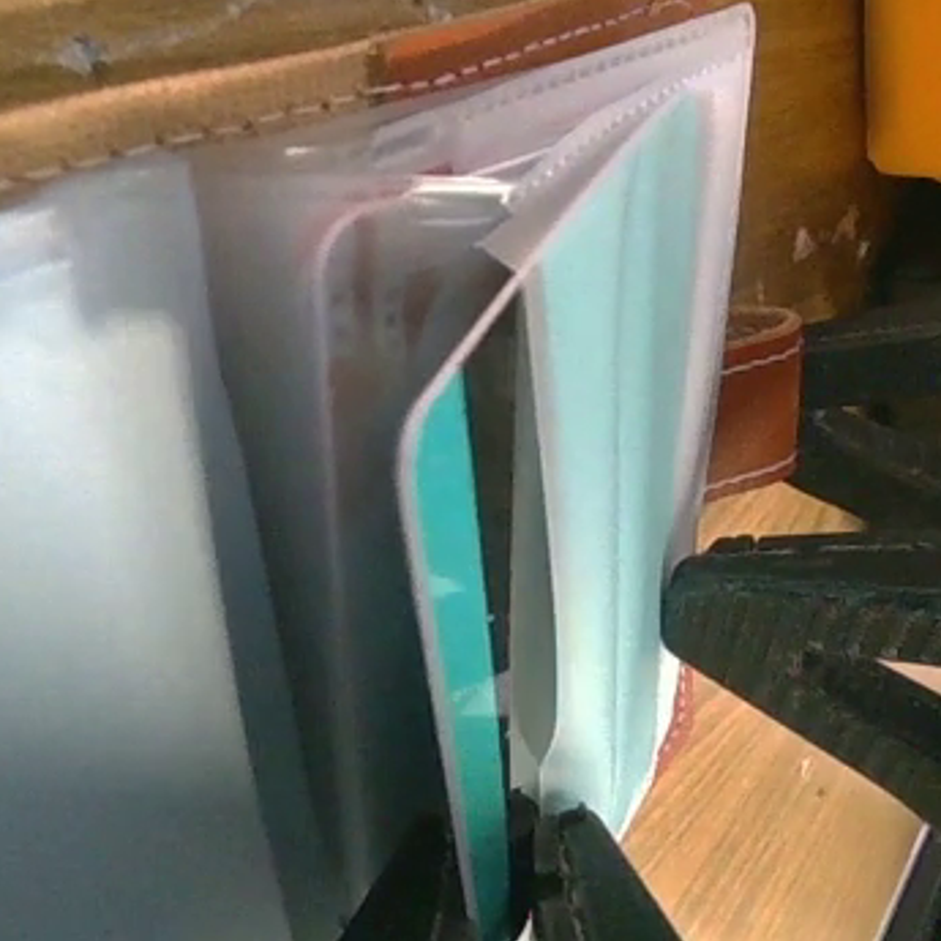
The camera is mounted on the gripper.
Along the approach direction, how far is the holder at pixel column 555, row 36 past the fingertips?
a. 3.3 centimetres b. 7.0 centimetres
a

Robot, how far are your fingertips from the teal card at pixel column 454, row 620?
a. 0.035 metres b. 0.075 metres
a

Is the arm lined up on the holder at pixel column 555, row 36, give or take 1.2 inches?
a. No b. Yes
a

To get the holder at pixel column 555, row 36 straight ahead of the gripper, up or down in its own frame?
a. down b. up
b

